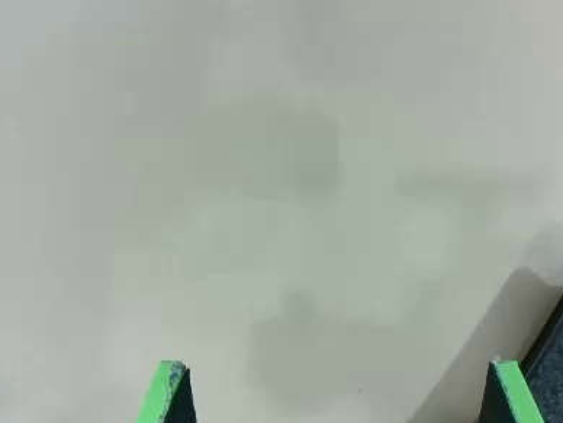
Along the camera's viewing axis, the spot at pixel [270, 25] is 27.1cm out.
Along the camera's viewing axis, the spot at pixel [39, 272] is 24.1cm out.
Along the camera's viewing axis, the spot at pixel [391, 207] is 26.1cm out.
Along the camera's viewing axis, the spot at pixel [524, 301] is 25.9cm out.
